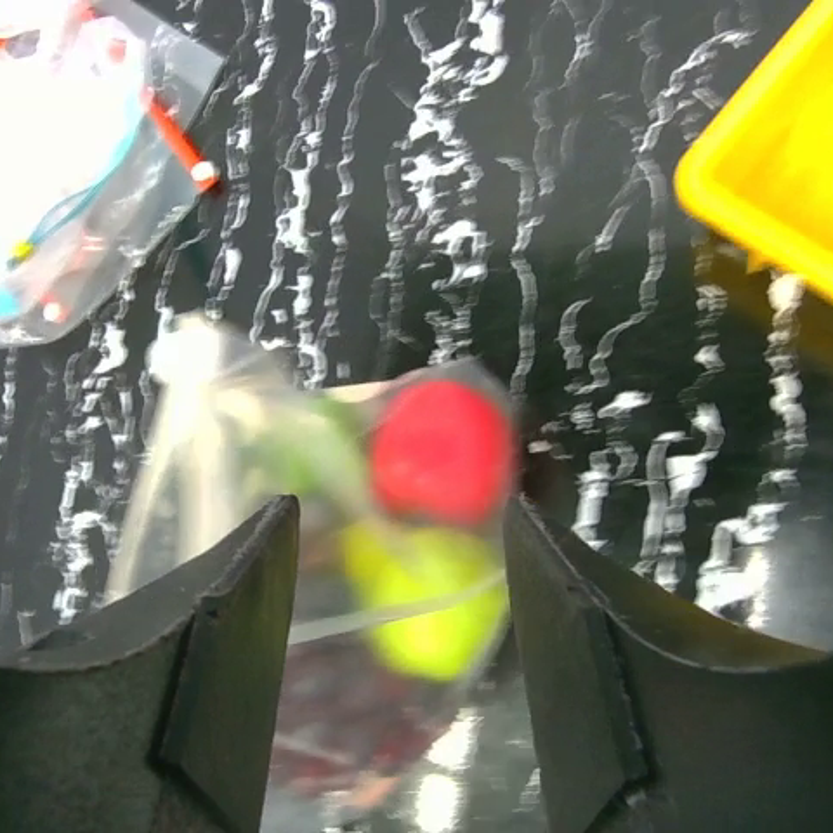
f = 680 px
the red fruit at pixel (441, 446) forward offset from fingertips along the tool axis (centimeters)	13
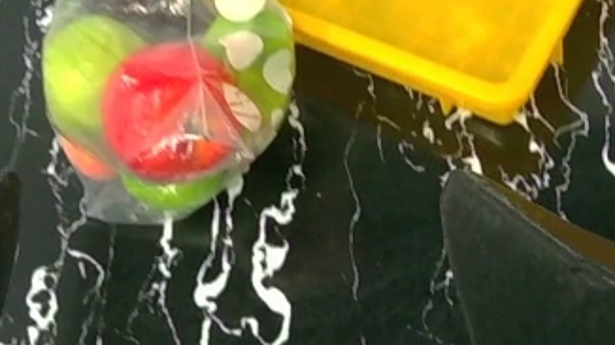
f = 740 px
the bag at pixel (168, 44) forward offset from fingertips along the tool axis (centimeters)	20
